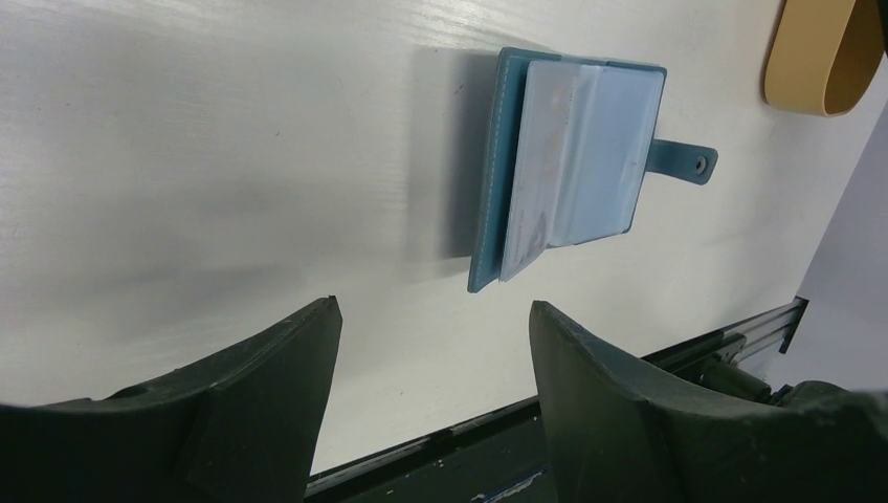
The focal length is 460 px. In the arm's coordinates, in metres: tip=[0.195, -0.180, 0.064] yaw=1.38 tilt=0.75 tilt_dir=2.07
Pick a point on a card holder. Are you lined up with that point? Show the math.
Card holder: at (575, 149)
Where the gripper would land, going straight down: (359, 246)
Offset right in the image ≈ 0.120 m
Offset up in the image ≈ 0.028 m
Image right, in the arm's axes = (cos(yaw), sin(yaw)) = (cos(1.38), sin(1.38)) = (0.190, 0.982)
Image up, in the arm's axes = (-sin(yaw), cos(yaw)) = (-0.982, 0.190)
Move = offset right * image right + offset up * image up = 0.120 * (0.190, 0.982) + 0.028 * (-0.982, 0.190) = (-0.005, 0.123) m
New position = tip + move = (0.195, -0.180) + (-0.005, 0.123) = (0.190, -0.057) m
Distance to move = sqrt((-0.005)^2 + 0.123^2) = 0.123 m
Lined up (within 0.02 m)? 0.123 >= 0.02, so no
